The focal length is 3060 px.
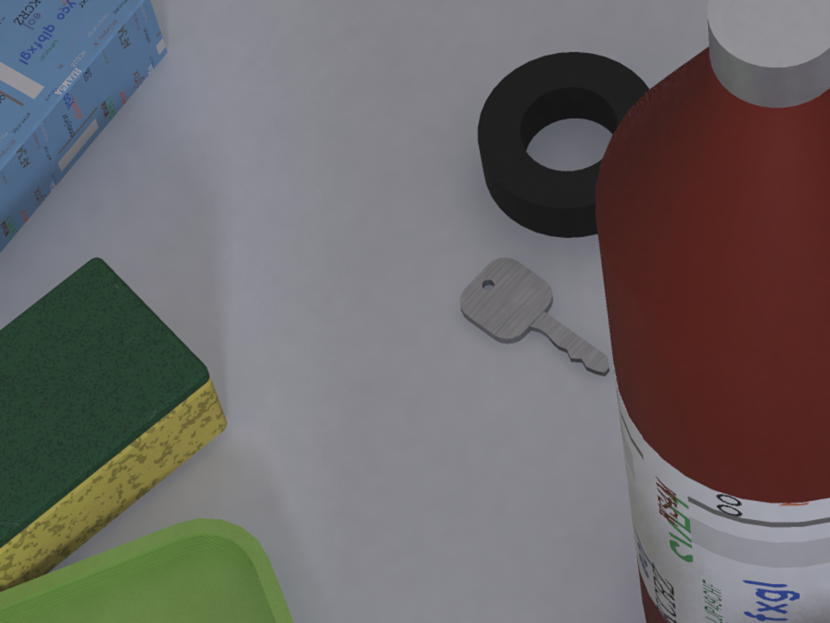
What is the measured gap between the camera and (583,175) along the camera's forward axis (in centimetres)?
98.5

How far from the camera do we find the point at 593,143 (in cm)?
101.3

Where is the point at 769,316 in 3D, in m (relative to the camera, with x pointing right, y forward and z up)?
(0.081, 0.699, -0.001)

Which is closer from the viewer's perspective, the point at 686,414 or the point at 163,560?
the point at 686,414

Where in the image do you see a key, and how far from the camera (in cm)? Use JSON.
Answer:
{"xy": [523, 311], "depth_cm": 98.1}

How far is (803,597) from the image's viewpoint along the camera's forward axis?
0.825 metres

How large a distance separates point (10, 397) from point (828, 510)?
28.5 cm

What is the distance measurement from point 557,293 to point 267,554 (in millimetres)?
127

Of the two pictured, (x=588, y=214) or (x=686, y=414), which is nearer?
(x=686, y=414)

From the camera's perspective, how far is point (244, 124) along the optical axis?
3.386ft

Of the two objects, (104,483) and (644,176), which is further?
(104,483)

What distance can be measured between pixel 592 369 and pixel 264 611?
12.9 centimetres

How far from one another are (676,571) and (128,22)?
293 millimetres

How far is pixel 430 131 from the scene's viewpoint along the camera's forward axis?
102.2cm

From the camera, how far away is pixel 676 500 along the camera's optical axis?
31.43 inches

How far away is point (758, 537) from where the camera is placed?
0.793 m

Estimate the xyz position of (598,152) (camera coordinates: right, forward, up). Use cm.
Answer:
(6.1, 101.1, 5.2)

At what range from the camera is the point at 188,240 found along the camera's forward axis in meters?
1.012
